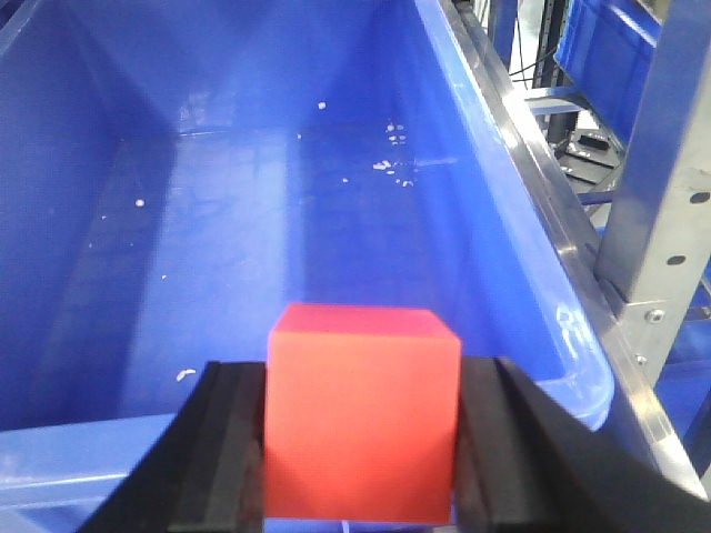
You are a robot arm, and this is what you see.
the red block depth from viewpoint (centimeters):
10
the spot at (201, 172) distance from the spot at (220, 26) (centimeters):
15
